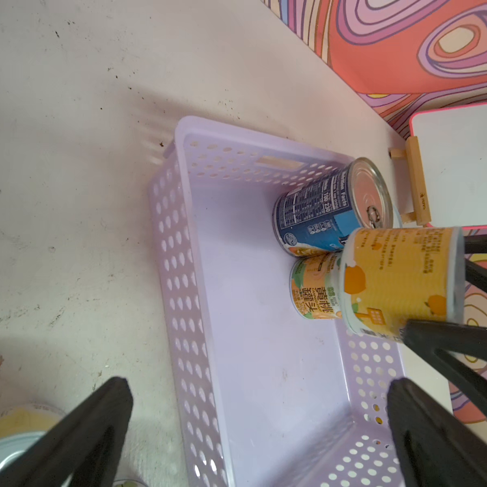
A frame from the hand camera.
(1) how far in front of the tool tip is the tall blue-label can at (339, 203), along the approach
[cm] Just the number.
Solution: 19.1
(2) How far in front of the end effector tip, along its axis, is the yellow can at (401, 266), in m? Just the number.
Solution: 0.080
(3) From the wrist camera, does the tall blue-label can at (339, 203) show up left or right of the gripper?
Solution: right
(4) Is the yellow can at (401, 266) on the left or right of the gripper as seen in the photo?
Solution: right
